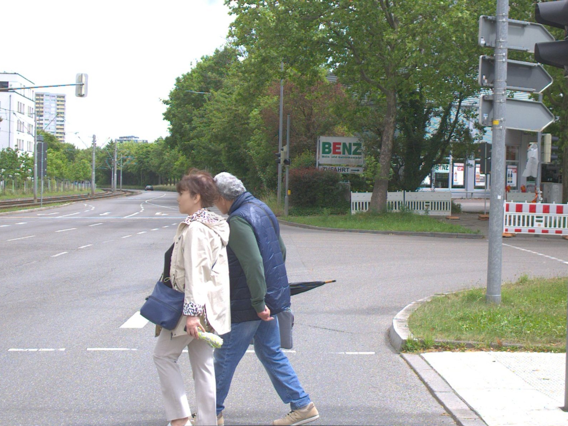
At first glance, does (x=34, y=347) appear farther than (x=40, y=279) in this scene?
No

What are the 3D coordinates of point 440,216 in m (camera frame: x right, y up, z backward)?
(5.81, -0.13, -45.11)

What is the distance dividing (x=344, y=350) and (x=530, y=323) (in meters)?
2.09

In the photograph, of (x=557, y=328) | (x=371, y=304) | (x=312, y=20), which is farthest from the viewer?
(x=312, y=20)

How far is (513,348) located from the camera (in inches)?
432

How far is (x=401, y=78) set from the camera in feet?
153

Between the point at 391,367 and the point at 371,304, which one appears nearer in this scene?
the point at 391,367

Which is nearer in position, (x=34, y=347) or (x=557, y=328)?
(x=34, y=347)

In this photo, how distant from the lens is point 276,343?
25.0 ft

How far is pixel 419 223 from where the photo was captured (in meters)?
42.4

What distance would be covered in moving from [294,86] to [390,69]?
13600 mm

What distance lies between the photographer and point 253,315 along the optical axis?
290 inches

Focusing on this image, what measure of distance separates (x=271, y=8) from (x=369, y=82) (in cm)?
1066

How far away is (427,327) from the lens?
11942 millimetres

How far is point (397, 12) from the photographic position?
46.6 metres

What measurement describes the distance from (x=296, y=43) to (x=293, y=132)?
42.6 ft

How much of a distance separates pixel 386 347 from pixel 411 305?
12.7ft

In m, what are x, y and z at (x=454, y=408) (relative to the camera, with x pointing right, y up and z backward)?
(1.17, -1.33, -8.34)

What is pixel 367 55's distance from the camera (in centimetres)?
4602

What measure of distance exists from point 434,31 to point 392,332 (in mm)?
28604

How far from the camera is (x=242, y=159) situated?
7463 cm

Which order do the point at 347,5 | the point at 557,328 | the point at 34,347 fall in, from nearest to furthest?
the point at 34,347, the point at 557,328, the point at 347,5

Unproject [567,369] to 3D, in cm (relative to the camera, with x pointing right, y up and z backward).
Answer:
(238, -131, -1023)
